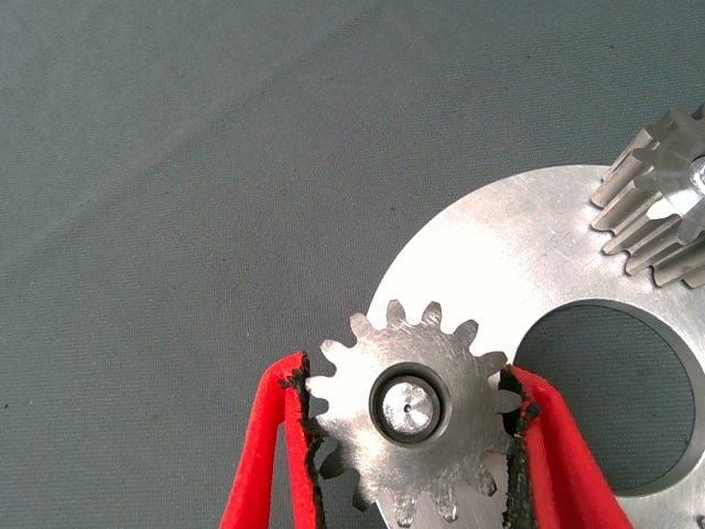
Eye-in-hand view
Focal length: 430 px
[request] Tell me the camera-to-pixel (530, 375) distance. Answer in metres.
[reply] 0.086
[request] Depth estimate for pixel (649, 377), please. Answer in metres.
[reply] 0.123
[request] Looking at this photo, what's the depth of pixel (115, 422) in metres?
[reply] 0.135
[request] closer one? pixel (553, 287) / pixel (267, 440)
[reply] pixel (267, 440)
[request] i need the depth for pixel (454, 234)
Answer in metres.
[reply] 0.134
